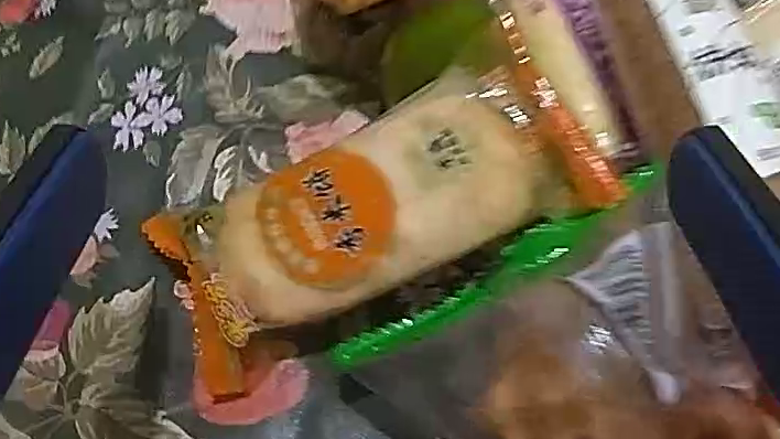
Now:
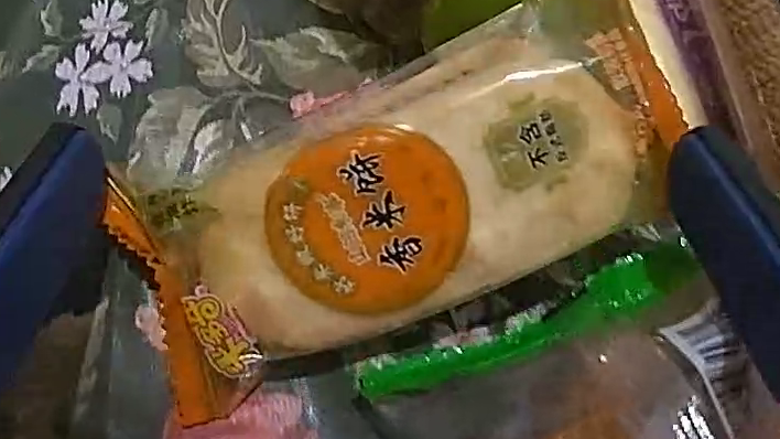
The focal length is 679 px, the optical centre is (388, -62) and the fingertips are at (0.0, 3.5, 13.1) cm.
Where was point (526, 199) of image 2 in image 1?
[439, 193]
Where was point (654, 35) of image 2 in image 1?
[564, 59]
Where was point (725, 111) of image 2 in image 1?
[626, 111]
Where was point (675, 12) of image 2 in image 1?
[588, 37]
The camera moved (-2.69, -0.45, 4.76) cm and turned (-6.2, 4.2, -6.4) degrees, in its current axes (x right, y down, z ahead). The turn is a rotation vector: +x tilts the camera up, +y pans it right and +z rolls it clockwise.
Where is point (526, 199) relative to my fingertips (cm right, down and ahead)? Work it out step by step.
Match in image 1: (439, 193)
Lens distortion: large, but it has little effect on this depth
With the camera's turn undone = (439, 193) rotated by (6.2, -4.2, 6.4) degrees = (365, 113)
Parallax in x = 365 − 526 = -161 px
Pixels from centre = 365 − 388 = -23 px
Depth = (focal length × move right − pixels from centre × move ahead) / parallax = (679 × (-2.69) − (-23) × 4.76) / (-161) = (-1826.51 − (-109.48)) / (-161) = -1717.03 / (-161) = 10.7 cm
Right of the camera ≈ 2.3 cm
Down from the camera ≈ 4.4 cm
Offset = (right, down, depth) − fingertips = (2.3, 4.4, 10.7) − (0.0, 3.5, 13.1) = (2.3, 0.9, -2.4) cm
Between the fingers? maybe
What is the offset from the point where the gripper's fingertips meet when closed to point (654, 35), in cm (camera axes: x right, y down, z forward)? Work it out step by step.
Match in image 1: (564, 59)
Lens distortion: large, but it has little effect on this depth
With the camera's turn undone = (564, 59) rotated by (6.2, -4.2, 6.4) degrees = (500, -1)
Parallax in x = 500 − 654 = -154 px
Pixels from centre = 500 − 388 = 112 px
Depth = (focal length × move right − pixels from centre × move ahead) / parallax = (679 × (-2.69) − 112 × 4.76) / (-154) = (-1826.51 − 533.12) / (-154) = -2359.63 / (-154) = 15.3 cm
Right of the camera ≈ 6.4 cm
Down from the camera ≈ 2.3 cm
Offset = (right, down, depth) − fingertips = (6.4, 2.3, 15.3) − (0.0, 3.5, 13.1) = (6.4, -1.2, 2.2) cm
Between the fingers? no
